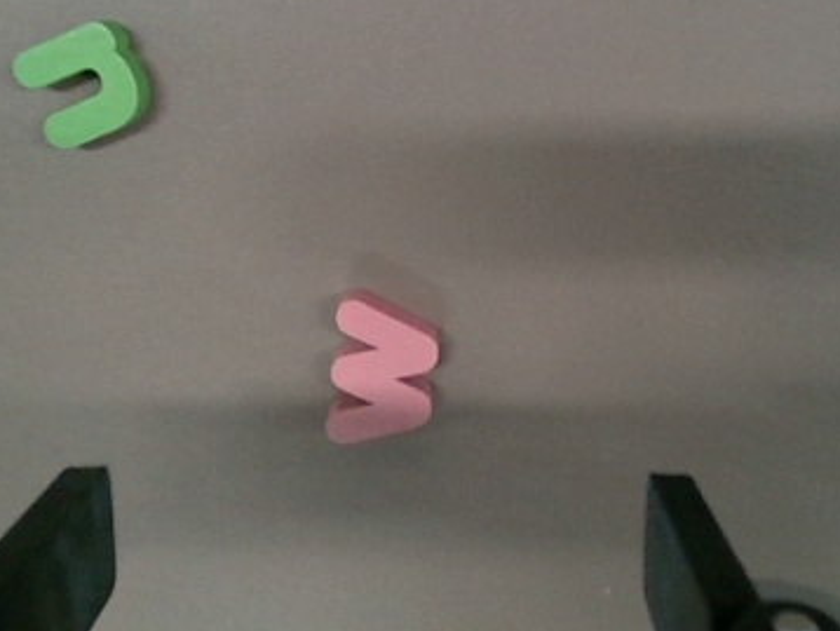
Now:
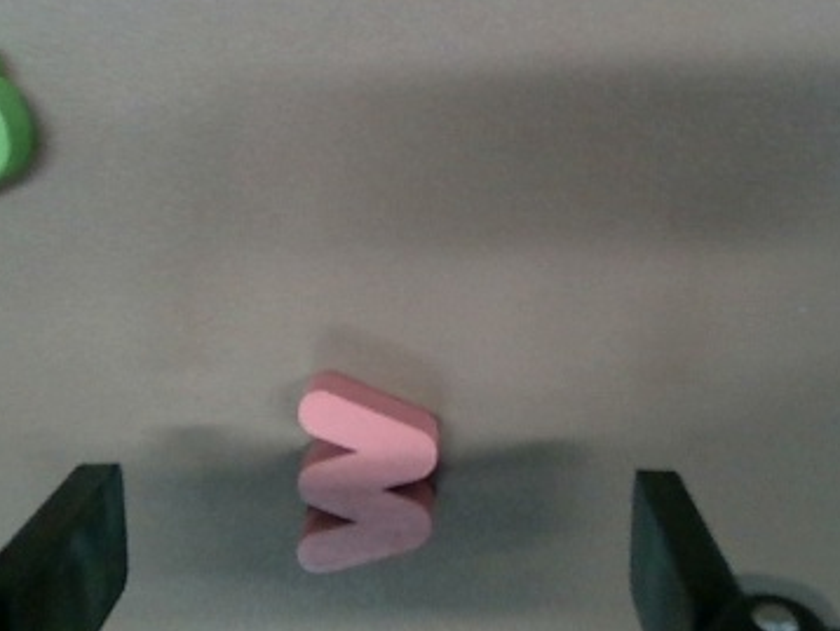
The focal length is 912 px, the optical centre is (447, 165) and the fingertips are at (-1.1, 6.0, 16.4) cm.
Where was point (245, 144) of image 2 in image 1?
[309, 112]
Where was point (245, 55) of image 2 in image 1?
[314, 45]
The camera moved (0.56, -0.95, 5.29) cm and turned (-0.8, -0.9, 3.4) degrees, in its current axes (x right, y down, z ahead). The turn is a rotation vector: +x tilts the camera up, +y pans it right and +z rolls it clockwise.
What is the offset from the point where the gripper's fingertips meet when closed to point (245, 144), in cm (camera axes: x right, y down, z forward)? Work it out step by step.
In image 1: (309, 112)
Lens distortion: small
Without the rotation = (309, 112) rotated by (0.8, 0.9, -3.4) degrees = (320, 107)
Parallax in x = 320 - 245 = 75 px
Pixels from centre = 320 - 447 = -127 px
Depth = (focal length × move right - pixels from centre × move ahead) / parallax = (912 × 0.56 - (-127) × 5.29) / 75 = (510.72 - (-671.83)) / 75 = 1182.55 / 75 = 15.8 cm
Right of the camera = (x - centre x) × depth / focal length = (245 - 447) × 15.8 / 912 = -3.5 cm
Down from the camera = (y - centre y) × depth / focal length = (144 - 165) × 15.8 / 912 = -0.4 cm
Offset = (right, down, depth) - fingertips = (-3.5, -0.4, 15.8) - (-1.1, 6.0, 16.4) = (-2.4, -6.4, -0.6) cm
If I closed now, would that point be between the fingertips? no
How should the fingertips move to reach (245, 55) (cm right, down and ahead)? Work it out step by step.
In image 1: (314, 45)
Lens distortion: small
Without the rotation = (314, 45) rotated by (0.8, 0.9, -3.4) degrees = (321, 40)
Parallax in x = 321 - 245 = 76 px
Pixels from centre = 321 - 447 = -126 px
Depth = (focal length × move right - pixels from centre × move ahead) / parallax = (912 × 0.56 - (-126) × 5.29) / 76 = (510.72 - (-666.54)) / 76 = 1177.26 / 76 = 15.5 cm
Right of the camera = (x - centre x) × depth / focal length = (245 - 447) × 15.5 / 912 = -3.4 cm
Down from the camera = (y - centre y) × depth / focal length = (55 - 165) × 15.5 / 912 = -1.9 cm
Offset = (right, down, depth) - fingertips = (-3.4, -1.9, 15.5) - (-1.1, 6.0, 16.4) = (-2.3, -7.9, -0.9) cm
If I closed now, would that point be between the fingertips? no
